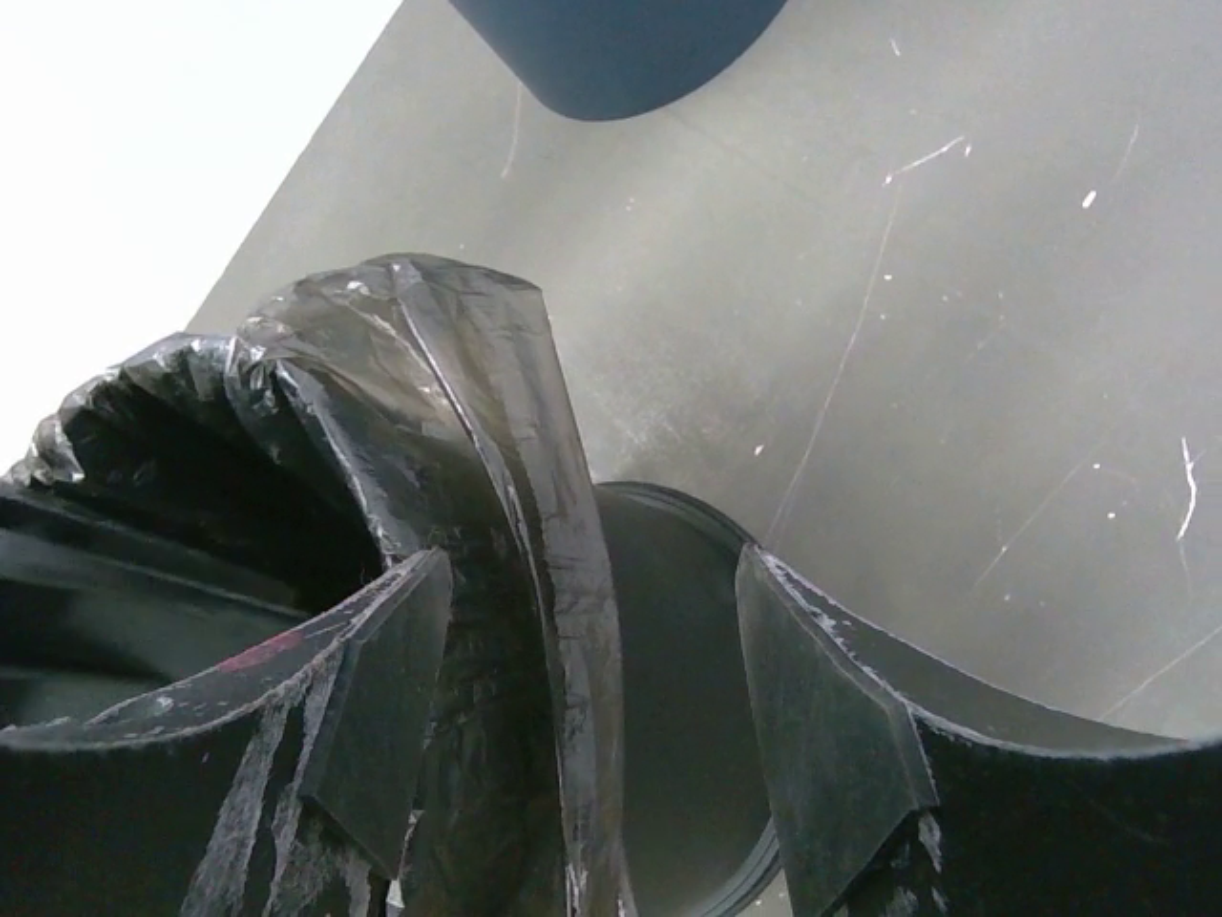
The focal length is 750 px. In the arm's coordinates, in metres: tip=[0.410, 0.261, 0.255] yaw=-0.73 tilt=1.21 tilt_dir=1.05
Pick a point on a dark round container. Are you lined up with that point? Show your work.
Dark round container: pixel (697, 820)
Going straight down, the gripper lands at: (839, 635)
Error right in the image ≈ -0.073 m
Error up in the image ≈ -0.085 m
Image right, in the arm's axes = (cos(yaw), sin(yaw)) = (cos(-0.73), sin(-0.73)) = (0.745, -0.667)
Image up, in the arm's axes = (-sin(yaw), cos(yaw)) = (0.667, 0.745)
Move = error right × image right + error up × image up = -0.073 × (0.745, -0.667) + (-0.085) × (0.667, 0.745) = (-0.111, -0.015) m
Goal = tip + move = (0.410, 0.261) + (-0.111, -0.015) = (0.299, 0.246) m
Distance to move = √((-0.111)² + (-0.015)²) = 0.112 m
Lined up (within 0.02 m)? 0.112 ≥ 0.02, so no
